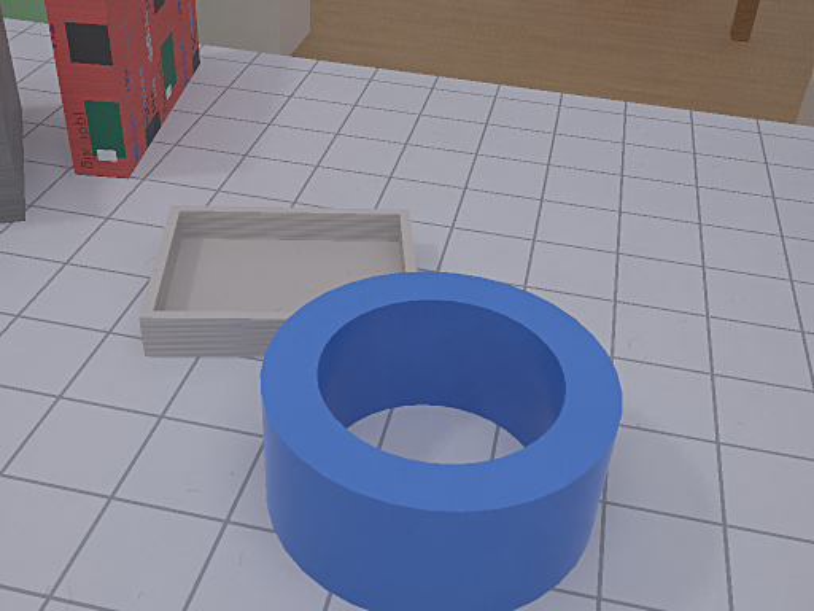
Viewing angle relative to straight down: 54°
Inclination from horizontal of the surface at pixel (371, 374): 90°
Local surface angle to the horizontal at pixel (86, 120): 90°
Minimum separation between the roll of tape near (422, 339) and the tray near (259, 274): 10 millimetres
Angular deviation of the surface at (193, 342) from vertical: 0°
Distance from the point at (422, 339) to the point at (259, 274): 102 millimetres
